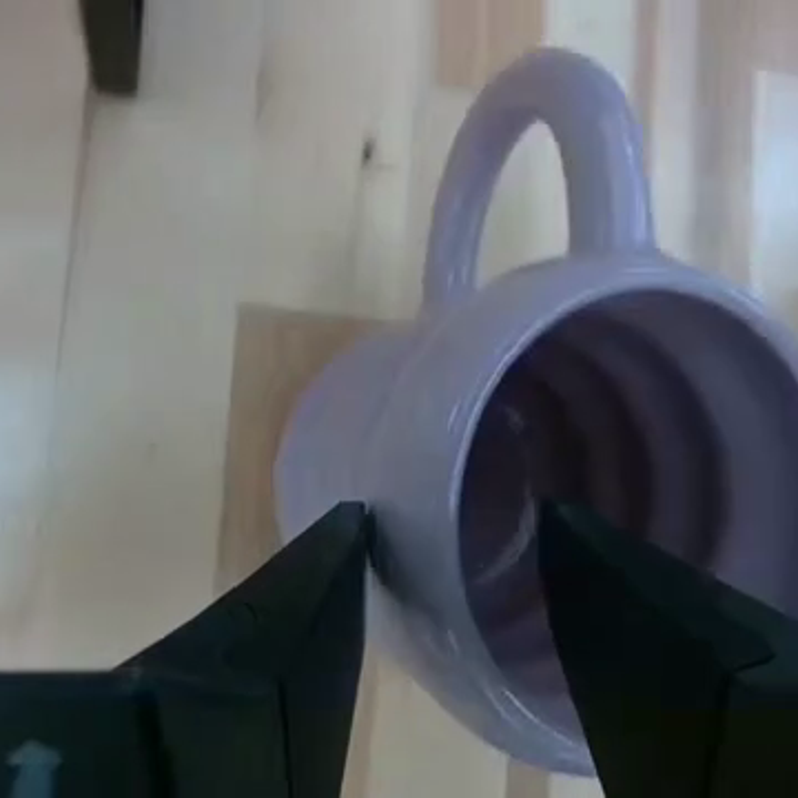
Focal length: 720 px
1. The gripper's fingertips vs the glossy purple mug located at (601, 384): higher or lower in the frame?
Lower.
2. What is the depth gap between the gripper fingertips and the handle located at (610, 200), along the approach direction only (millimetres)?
24 mm.
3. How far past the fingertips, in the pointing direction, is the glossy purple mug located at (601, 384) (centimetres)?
4.0 cm.
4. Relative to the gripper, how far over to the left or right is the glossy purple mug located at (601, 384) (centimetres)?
3.3 cm to the right.
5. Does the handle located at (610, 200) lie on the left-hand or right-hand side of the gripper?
Right.
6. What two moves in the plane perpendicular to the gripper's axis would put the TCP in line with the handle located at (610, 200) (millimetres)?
27 mm to the right, then 47 mm up.
